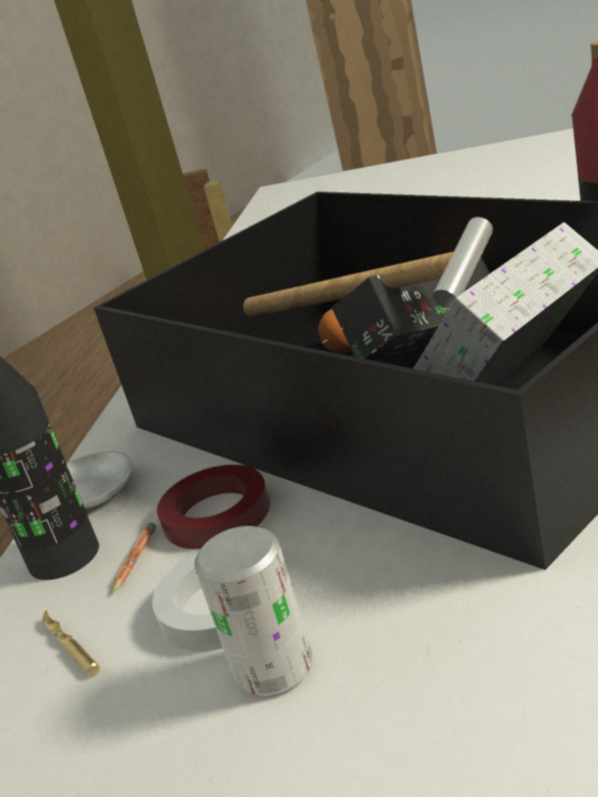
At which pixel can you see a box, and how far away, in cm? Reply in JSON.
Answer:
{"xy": [511, 310], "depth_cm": 93.1}

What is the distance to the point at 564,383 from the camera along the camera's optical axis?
0.759 m

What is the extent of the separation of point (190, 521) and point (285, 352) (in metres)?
0.196

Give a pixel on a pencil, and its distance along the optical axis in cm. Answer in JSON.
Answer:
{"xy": [134, 556], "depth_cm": 94.0}

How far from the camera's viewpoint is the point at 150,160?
94.27 inches

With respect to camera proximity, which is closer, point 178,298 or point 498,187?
point 178,298

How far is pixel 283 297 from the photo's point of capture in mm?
1144

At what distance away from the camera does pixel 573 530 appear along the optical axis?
0.814 metres

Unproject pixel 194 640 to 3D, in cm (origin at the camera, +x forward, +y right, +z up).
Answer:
(80.0, -8.9, -20.5)

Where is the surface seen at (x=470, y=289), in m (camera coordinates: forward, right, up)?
(0.932, 0.170, 0.108)

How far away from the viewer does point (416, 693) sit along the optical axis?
70.7cm

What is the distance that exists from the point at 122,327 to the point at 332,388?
0.338 meters

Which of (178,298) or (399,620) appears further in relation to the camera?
(178,298)

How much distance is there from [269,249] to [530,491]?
0.656m

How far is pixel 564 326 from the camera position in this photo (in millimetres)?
1157

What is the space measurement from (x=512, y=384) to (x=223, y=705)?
0.518 metres

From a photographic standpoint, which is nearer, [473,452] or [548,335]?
[473,452]

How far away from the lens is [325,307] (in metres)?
1.405

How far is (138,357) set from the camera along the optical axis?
1117 mm
